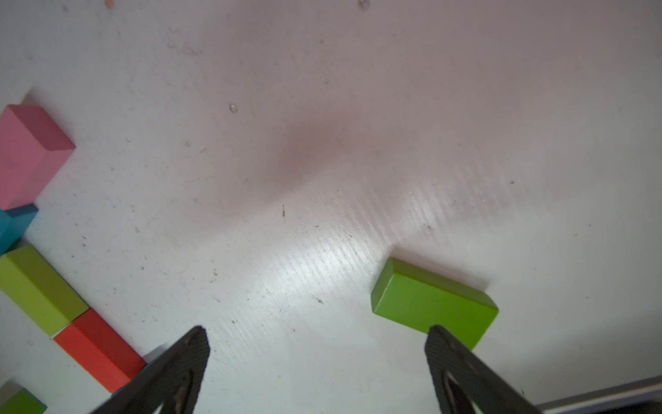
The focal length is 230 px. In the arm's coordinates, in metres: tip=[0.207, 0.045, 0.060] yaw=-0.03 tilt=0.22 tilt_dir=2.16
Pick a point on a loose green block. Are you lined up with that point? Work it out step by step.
Loose green block: pixel (430, 304)
Spot straight below the gripper: (333, 268)
Gap right in the picture: about 0.055 m
Gap up in the picture: about -0.009 m
Picture right, in the arm's axes = (cos(yaw), sin(yaw)) = (cos(-0.03), sin(-0.03)) = (1.000, -0.030)
Picture up, in the arm's axes = (-sin(yaw), cos(yaw)) = (0.030, 1.000)
Move = gap right * picture right + gap up * picture up = 0.055 * (1.000, -0.030) + (-0.009) * (0.030, 1.000) = (0.055, -0.011) m
Target = tip + move = (0.207, 0.045) + (0.055, -0.011) = (0.262, 0.034) m
Distance to move = sqrt(0.055^2 + (-0.011)^2) = 0.056 m
Lined up (within 0.02 m)? 0.056 >= 0.02, so no
